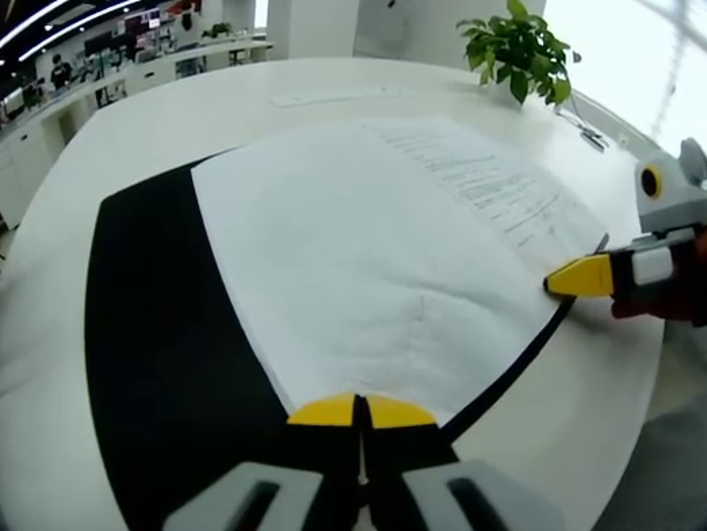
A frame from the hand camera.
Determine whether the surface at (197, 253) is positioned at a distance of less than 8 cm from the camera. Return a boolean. false
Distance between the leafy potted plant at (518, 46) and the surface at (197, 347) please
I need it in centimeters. 96.9 cm
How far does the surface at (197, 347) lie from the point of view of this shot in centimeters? 13.0 cm
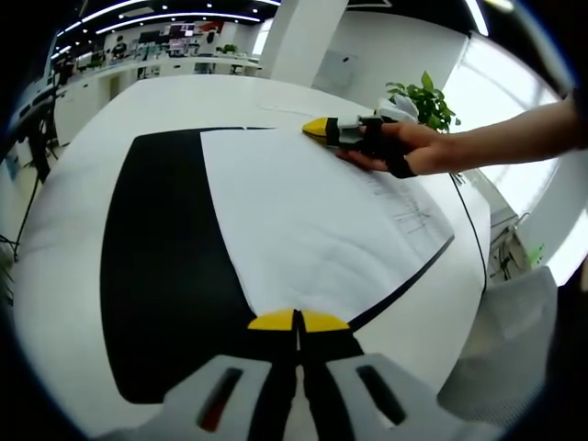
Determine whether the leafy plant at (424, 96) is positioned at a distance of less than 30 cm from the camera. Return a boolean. false
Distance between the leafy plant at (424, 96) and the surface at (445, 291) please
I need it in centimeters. 89.0 cm
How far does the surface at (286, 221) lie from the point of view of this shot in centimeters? 17.4 cm
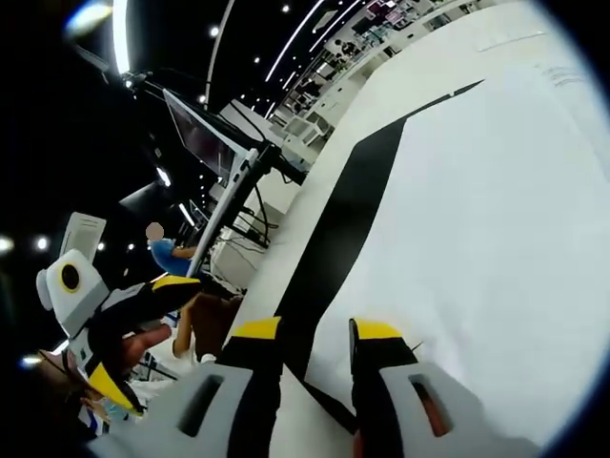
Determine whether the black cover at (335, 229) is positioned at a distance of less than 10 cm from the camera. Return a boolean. false
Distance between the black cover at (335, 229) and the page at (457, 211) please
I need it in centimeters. 13.6 cm
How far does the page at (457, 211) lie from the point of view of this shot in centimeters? 9.7 cm
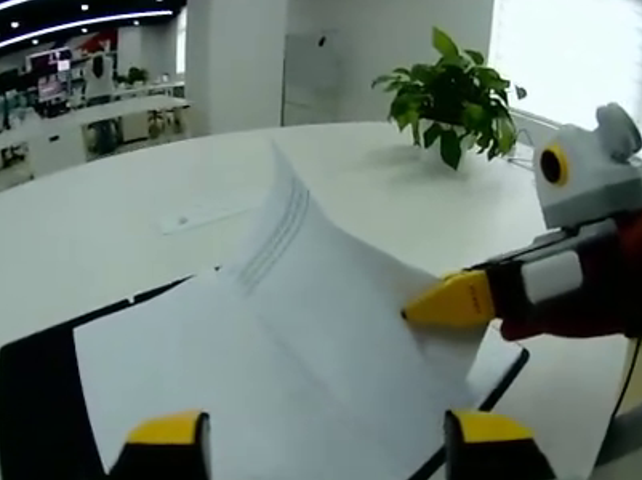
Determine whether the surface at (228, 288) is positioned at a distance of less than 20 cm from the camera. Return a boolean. false
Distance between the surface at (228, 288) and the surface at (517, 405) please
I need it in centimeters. 31.6 cm
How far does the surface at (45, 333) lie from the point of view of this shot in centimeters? 26.8 cm
